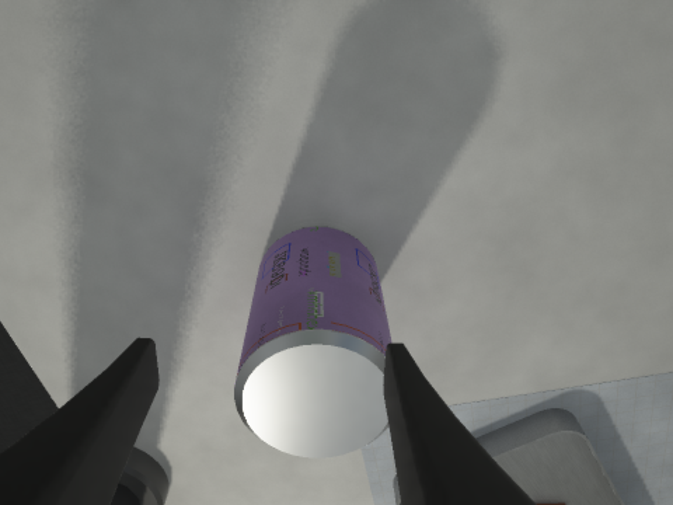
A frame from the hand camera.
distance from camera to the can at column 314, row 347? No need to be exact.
22 cm

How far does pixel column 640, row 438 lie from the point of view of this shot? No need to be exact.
40 cm

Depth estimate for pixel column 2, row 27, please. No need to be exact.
26 cm

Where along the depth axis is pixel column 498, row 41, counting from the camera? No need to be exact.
27 cm

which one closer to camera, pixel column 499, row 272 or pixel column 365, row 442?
pixel column 365, row 442

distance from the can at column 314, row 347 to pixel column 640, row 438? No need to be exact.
31 cm

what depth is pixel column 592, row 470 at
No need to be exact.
41 cm

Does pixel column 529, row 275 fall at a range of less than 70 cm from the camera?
yep

